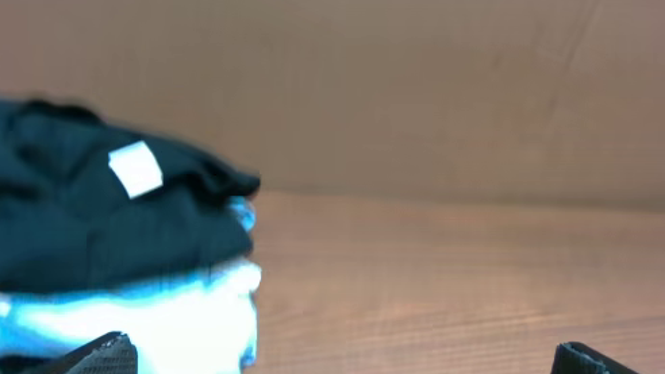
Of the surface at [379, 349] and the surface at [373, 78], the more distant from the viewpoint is the surface at [373, 78].
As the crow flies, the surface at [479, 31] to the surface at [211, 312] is 0.449 metres.
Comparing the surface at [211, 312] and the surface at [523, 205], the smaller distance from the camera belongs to the surface at [211, 312].
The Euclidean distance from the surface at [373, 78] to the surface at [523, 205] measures 0.313 metres.
